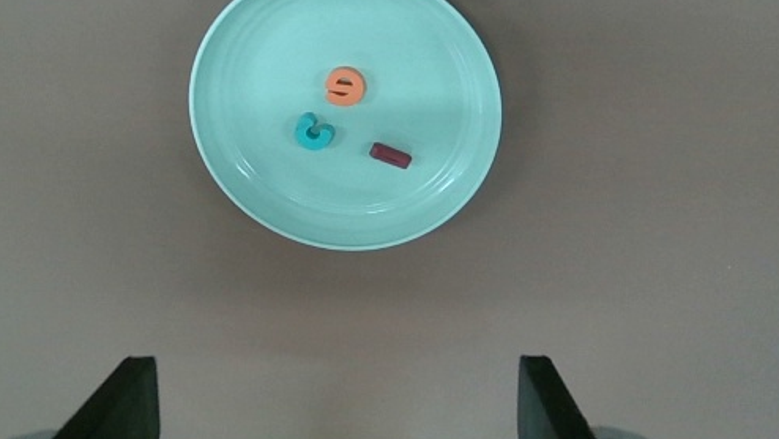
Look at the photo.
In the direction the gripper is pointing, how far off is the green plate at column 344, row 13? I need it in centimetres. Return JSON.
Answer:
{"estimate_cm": 22.8}
